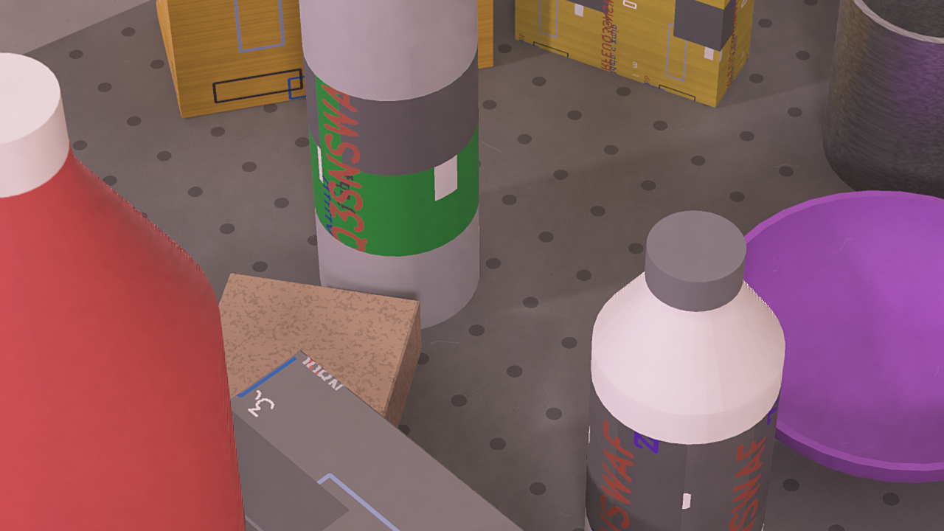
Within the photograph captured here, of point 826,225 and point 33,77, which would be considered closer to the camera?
point 33,77

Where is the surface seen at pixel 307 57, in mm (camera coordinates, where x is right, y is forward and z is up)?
(-56, 846, 70)

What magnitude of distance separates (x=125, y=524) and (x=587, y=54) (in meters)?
0.461

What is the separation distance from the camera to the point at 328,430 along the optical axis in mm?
799

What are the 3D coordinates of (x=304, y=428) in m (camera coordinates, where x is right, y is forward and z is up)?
(-0.053, 0.800, -0.052)

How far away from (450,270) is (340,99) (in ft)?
0.307

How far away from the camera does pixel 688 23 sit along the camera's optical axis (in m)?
0.975

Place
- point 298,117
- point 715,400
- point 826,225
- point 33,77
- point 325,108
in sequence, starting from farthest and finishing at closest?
point 298,117, point 826,225, point 325,108, point 715,400, point 33,77

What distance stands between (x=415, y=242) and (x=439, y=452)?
0.075 metres

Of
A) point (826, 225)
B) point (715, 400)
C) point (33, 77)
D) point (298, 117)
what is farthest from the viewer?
point (298, 117)

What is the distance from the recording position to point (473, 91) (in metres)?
0.858

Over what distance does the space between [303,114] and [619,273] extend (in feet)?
0.496

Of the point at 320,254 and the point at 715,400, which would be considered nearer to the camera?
the point at 715,400

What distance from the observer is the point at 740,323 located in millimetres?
760

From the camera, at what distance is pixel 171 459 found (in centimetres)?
59.3

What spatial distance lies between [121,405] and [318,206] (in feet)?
1.064

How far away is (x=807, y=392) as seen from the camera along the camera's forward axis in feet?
2.922

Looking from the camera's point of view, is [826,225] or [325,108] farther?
[826,225]

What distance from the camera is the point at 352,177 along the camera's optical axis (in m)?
0.865

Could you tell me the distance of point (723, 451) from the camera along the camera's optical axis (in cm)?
77.7

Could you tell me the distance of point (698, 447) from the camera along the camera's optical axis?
0.773 metres

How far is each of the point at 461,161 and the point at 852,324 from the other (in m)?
0.160

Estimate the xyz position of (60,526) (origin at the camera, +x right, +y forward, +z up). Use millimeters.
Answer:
(-97, 588, -61)
